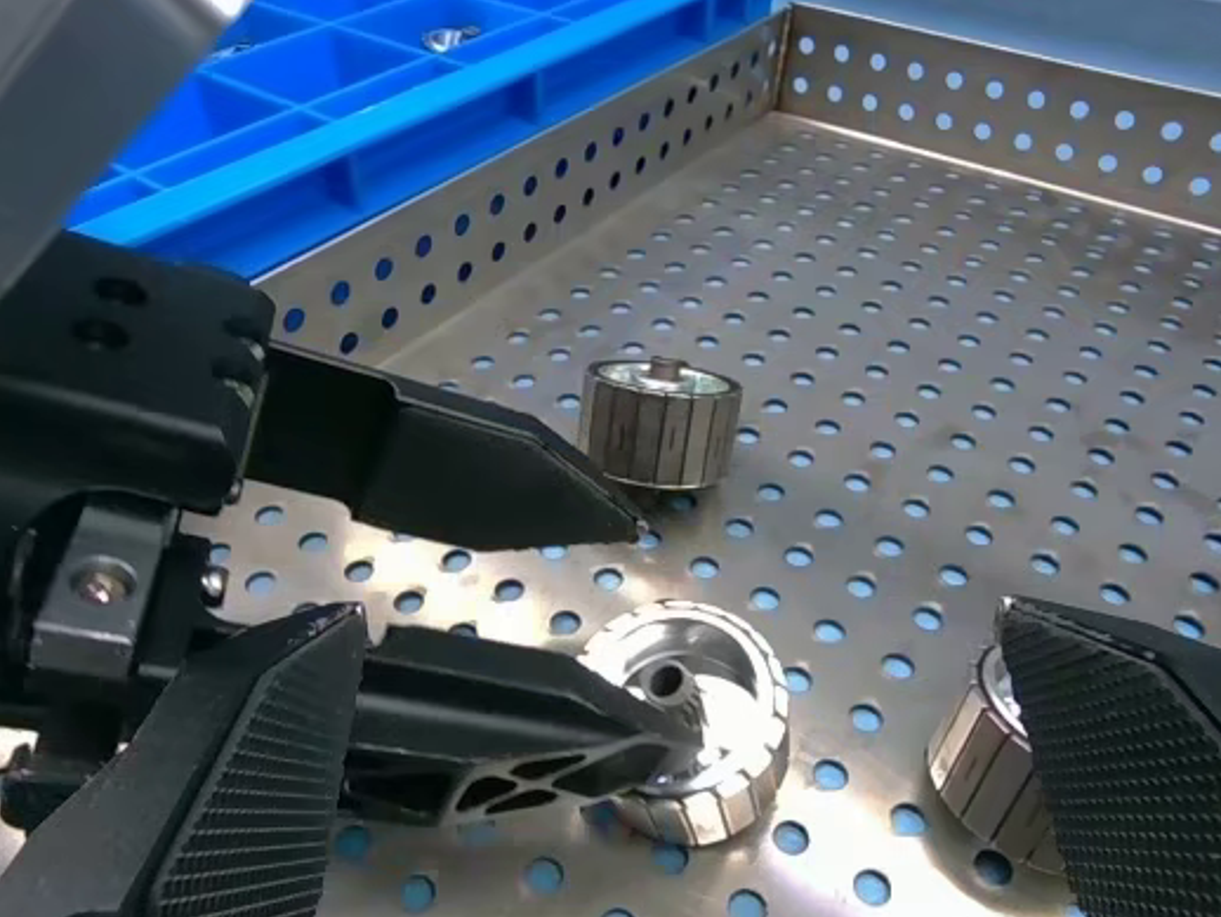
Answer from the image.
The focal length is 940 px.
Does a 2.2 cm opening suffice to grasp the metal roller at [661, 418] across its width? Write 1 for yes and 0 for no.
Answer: 0
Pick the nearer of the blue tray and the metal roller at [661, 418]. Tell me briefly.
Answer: The metal roller.
